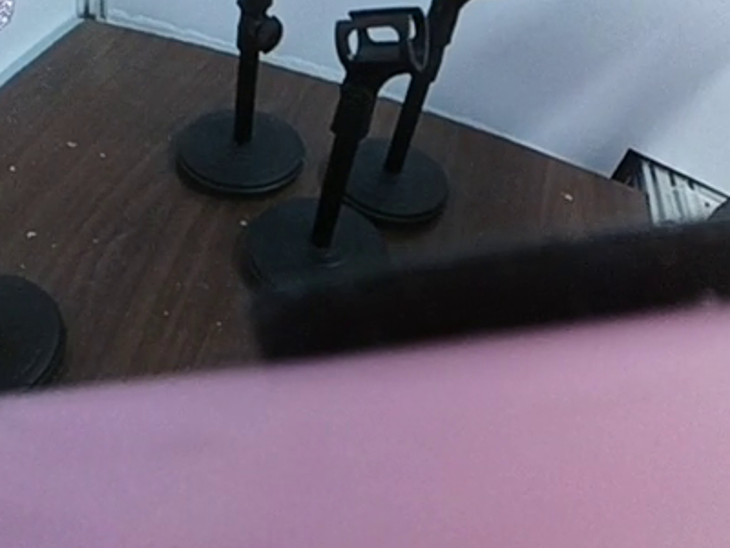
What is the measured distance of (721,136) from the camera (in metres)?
0.65

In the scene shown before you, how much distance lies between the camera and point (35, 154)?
0.49 m

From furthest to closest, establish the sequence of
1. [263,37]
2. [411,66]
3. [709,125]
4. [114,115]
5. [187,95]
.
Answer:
[709,125] > [187,95] > [114,115] > [263,37] > [411,66]

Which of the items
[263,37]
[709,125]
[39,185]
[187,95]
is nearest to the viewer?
[263,37]

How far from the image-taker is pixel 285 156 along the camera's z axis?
20.98 inches

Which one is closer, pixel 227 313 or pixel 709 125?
pixel 227 313

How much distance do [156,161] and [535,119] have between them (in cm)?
44.2

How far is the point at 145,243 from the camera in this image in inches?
17.89

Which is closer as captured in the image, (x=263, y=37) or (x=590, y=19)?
(x=263, y=37)

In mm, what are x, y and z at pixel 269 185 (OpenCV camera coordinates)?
(-80, -74, 506)

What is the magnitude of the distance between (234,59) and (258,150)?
18.9 cm

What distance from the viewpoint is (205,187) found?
497 millimetres

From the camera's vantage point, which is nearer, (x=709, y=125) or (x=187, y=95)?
(x=187, y=95)

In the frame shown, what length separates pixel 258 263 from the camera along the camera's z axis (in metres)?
0.45

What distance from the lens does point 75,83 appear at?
573mm

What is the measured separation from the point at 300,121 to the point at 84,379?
33.6cm

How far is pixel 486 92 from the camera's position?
0.70 metres

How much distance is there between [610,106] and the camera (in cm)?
67.1

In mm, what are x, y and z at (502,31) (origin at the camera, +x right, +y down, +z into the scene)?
(149, -272, 641)

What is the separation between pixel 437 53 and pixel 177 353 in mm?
288

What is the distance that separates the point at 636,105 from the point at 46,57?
0.68 m

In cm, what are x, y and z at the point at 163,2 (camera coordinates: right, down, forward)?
(-25.9, -34.2, 70.3)

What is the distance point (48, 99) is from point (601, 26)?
0.58 m
